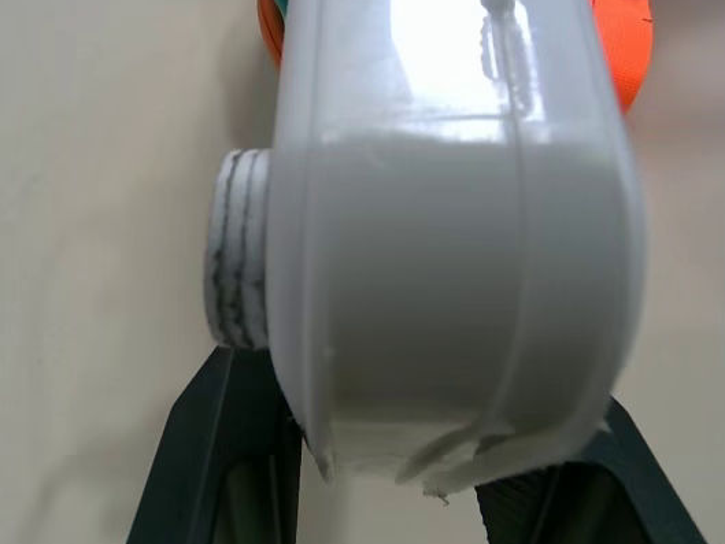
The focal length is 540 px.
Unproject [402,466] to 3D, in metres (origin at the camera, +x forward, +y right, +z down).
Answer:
(0.070, 0.005, 0.025)

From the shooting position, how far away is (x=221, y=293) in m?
0.060

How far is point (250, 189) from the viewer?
6.1 cm

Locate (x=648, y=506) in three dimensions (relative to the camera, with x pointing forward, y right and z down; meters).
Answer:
(0.061, 0.032, 0.026)

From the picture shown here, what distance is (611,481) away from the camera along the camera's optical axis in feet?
0.207

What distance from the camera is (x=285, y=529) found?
0.069 m

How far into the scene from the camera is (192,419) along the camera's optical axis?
64 mm

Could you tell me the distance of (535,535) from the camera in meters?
0.068

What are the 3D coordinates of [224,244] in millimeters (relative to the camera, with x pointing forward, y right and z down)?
(60, -15, -3)

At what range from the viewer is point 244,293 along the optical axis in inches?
2.38

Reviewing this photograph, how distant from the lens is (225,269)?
6.0 cm

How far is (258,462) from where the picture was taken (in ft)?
0.205
